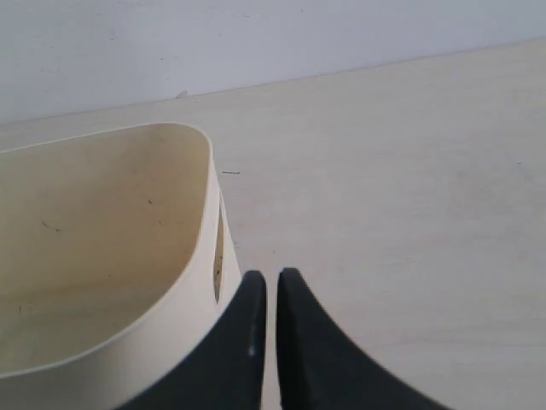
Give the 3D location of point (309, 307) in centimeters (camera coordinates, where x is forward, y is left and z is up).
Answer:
(9.4, -0.8, -2.7)

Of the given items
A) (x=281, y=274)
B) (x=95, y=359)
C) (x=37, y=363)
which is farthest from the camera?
(x=37, y=363)

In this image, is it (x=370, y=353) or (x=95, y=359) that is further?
(x=370, y=353)

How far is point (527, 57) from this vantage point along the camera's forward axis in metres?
0.597

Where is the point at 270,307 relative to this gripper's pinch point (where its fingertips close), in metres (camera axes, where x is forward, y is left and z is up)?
(0.199, 0.001, -0.059)

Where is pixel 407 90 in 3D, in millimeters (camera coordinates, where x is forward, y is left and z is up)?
(580, -186, 133)

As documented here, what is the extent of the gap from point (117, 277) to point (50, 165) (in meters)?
0.109

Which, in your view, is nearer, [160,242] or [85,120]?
[160,242]

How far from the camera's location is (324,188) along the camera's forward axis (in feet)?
1.413

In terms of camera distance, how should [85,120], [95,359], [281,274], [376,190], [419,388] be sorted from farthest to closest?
[85,120], [376,190], [419,388], [95,359], [281,274]

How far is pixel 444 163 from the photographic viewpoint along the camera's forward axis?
0.429 m

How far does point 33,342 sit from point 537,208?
1.383 ft

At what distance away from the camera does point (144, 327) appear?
0.589 ft

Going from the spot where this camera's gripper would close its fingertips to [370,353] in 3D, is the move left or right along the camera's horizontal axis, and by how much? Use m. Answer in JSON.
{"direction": "right", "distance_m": 0.065}

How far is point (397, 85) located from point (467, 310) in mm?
383

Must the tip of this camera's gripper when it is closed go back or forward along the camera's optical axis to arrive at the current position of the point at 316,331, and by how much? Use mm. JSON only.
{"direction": "back", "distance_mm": 37}

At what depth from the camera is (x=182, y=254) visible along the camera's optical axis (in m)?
0.330

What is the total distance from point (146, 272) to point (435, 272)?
8.95 inches

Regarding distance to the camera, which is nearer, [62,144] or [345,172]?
[62,144]

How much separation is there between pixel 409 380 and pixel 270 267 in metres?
0.137

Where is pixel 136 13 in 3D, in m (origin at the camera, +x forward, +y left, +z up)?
(0.614, 0.196, 0.251)

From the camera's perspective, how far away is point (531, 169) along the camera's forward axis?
1.306 feet

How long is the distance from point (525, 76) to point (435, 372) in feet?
1.477

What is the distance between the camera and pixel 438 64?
631mm

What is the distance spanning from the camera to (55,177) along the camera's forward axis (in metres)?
0.295

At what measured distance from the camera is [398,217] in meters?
0.377

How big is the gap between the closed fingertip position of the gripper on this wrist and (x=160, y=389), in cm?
5.7
